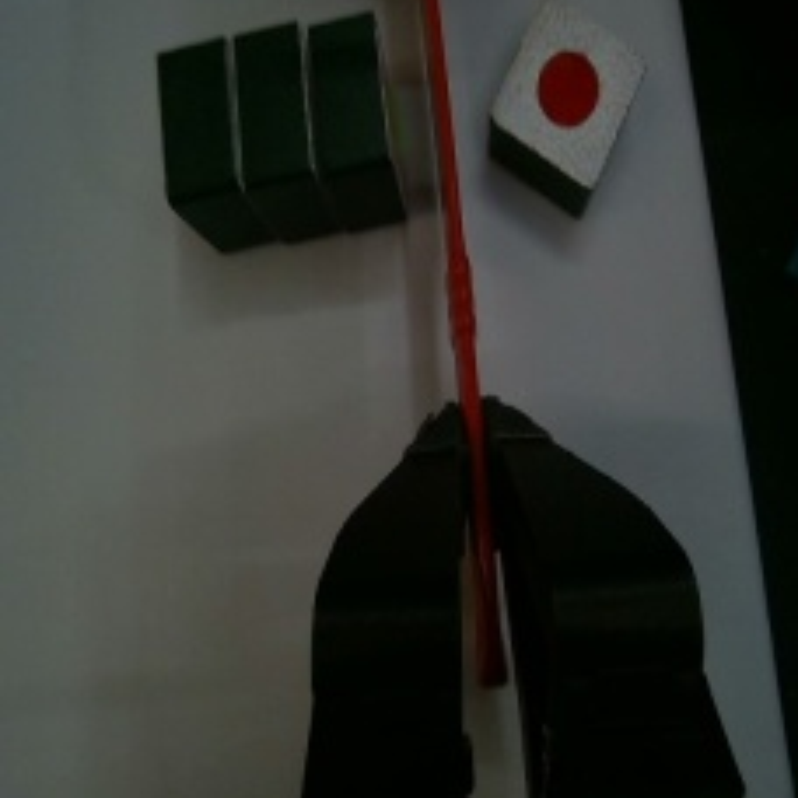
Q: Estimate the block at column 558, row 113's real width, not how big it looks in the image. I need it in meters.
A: 0.037 m.
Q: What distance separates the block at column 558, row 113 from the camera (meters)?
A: 0.174 m.
